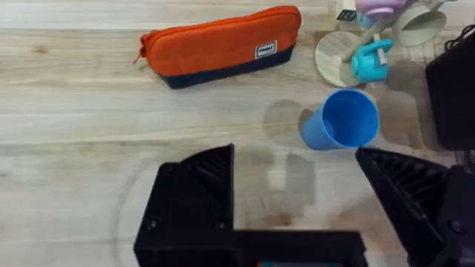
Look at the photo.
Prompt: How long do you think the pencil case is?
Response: 0.234 m end to end.

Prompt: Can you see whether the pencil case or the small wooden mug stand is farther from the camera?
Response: The small wooden mug stand lies farther out.

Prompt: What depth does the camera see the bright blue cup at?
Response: Approximately 0.408 m.

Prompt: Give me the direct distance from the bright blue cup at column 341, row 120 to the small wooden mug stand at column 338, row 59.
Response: Roughly 0.118 m in a straight line.

